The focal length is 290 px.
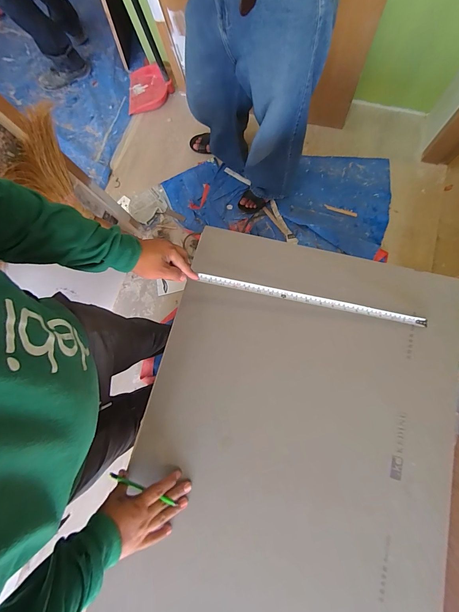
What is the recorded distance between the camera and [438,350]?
587mm

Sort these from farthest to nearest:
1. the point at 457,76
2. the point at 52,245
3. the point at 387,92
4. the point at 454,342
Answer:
the point at 387,92
the point at 457,76
the point at 454,342
the point at 52,245

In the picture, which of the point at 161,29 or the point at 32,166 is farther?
the point at 161,29

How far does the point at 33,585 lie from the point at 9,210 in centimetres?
48.8

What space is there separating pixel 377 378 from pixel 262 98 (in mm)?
726

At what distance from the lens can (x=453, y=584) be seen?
0.77 m

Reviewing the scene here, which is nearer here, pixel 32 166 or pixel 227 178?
pixel 32 166

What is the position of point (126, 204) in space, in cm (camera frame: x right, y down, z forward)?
(-50.8, -52.5, 141.9)

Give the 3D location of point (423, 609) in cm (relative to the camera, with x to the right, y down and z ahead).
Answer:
(34.3, 51.4, 57.9)

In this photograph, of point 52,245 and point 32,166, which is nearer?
point 52,245

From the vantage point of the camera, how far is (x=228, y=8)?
0.49 metres

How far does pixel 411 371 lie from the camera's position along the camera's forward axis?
602 mm

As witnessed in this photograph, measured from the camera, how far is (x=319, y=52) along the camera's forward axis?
1.831 feet

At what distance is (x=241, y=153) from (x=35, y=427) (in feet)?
4.08

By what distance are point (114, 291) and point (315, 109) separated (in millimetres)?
1267

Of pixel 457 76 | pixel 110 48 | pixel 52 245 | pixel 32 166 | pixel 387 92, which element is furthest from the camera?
pixel 110 48

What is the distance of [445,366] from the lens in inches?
22.82

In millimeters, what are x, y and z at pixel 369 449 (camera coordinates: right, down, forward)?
(287, 278, 623)

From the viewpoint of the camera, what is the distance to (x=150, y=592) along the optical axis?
4.895 feet

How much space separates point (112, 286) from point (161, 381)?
33.05 inches

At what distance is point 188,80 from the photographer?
0.81 m

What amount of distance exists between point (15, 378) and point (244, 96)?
37.08 inches

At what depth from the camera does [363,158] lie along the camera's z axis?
1.29m
